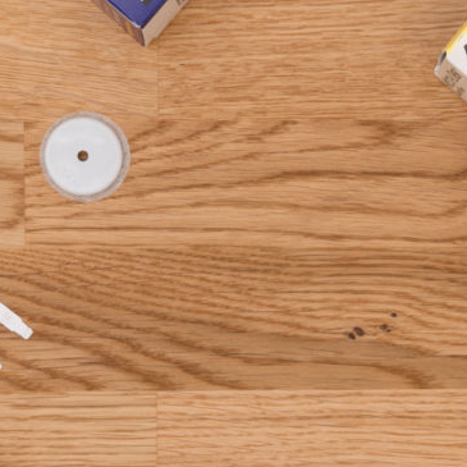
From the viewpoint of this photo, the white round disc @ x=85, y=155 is 0.404m away.
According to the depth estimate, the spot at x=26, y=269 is 0.406m from the camera.
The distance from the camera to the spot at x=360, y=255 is 0.408m.
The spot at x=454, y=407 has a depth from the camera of 0.410m.
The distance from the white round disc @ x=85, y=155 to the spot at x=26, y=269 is 0.049m.
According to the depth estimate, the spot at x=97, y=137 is 0.404m from the camera.
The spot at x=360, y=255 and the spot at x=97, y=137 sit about 0.110m from each other.
